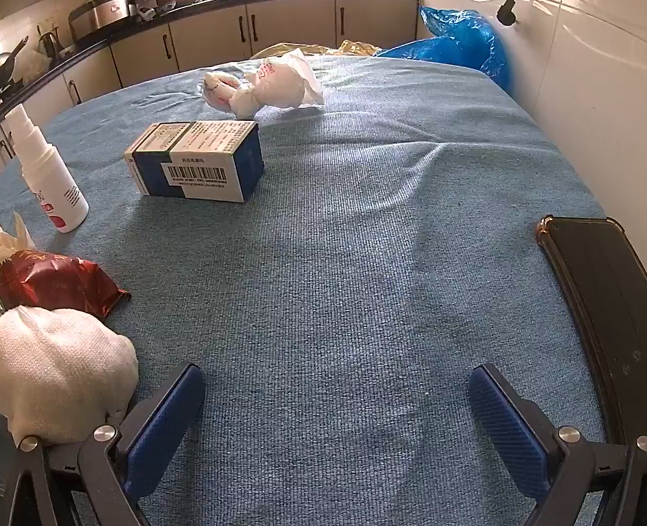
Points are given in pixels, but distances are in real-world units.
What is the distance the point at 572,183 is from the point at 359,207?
0.178m

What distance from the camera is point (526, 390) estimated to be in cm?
10.2

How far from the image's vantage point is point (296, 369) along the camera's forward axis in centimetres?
11.5

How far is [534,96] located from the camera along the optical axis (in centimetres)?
38.3

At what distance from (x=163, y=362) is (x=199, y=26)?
1.494m

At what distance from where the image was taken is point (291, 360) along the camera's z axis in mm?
117

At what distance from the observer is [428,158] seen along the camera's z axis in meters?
0.195

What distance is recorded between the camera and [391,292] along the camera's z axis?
0.134 meters

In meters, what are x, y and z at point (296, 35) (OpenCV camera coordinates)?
(-0.126, -0.964, 1.086)

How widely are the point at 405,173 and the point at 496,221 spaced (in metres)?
0.063

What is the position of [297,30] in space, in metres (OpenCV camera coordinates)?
(-0.121, -0.978, 1.069)

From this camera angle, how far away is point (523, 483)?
5.6cm

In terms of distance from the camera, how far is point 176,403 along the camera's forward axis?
0.086 metres

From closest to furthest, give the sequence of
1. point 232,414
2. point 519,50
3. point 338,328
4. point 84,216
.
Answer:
point 232,414, point 338,328, point 84,216, point 519,50

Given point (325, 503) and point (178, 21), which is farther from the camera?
point (178, 21)

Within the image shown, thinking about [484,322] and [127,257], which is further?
[127,257]

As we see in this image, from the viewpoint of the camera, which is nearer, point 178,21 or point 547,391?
point 547,391

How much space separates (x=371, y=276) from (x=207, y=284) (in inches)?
2.95

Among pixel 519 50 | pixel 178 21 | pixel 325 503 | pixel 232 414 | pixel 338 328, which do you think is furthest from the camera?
pixel 178 21

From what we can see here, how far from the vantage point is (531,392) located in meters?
0.101

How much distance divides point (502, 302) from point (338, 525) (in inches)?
4.54

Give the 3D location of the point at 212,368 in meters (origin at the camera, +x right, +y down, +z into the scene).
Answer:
(-0.044, 0.041, 0.115)

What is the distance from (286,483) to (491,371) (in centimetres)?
8.0
